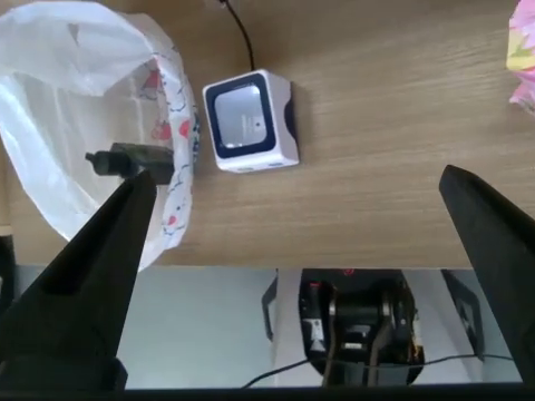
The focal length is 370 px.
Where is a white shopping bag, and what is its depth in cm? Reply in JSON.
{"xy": [68, 100], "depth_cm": 53.5}
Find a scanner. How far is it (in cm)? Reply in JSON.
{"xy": [245, 120], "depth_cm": 43.6}
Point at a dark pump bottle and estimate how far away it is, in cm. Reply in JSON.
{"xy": [135, 162], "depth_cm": 47.6}
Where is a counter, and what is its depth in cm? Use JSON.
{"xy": [391, 201], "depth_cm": 42.2}
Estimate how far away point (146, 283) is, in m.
1.598
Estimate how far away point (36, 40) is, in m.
0.429
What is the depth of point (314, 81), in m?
0.457
